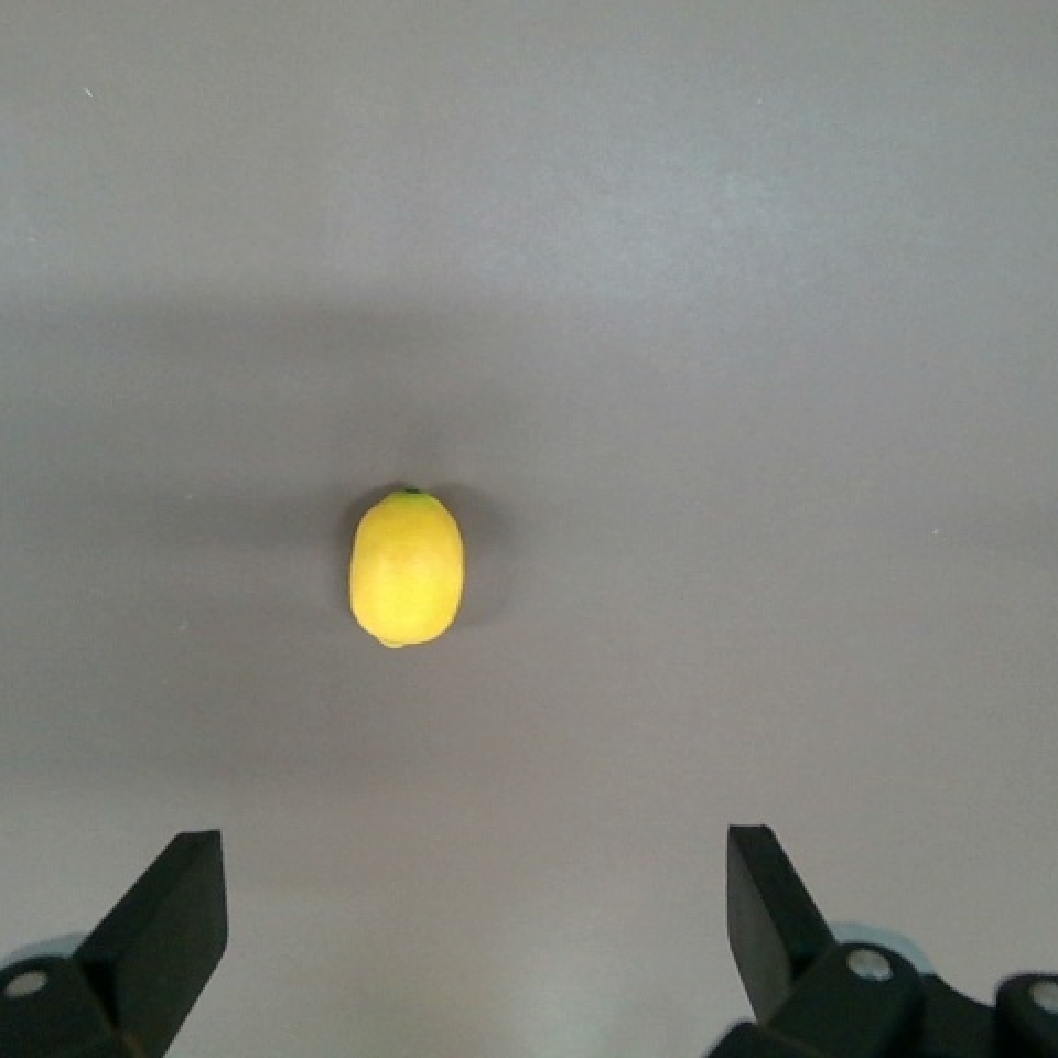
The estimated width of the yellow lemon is 60 mm.
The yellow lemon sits 448 mm from the camera.
